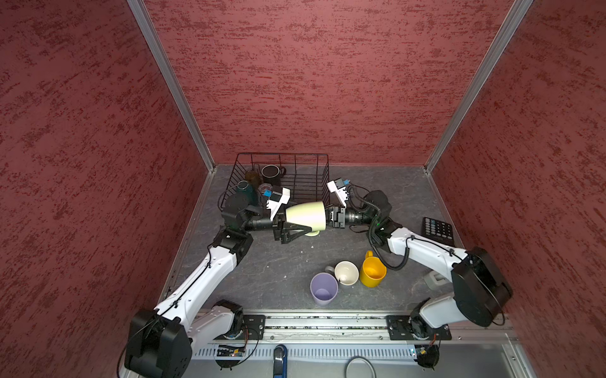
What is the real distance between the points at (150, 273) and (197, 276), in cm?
47.1
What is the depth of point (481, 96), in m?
0.915
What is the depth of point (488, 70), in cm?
86.4
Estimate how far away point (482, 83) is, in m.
0.902
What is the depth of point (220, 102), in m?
0.987
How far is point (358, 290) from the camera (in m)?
0.834
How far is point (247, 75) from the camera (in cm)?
89.3
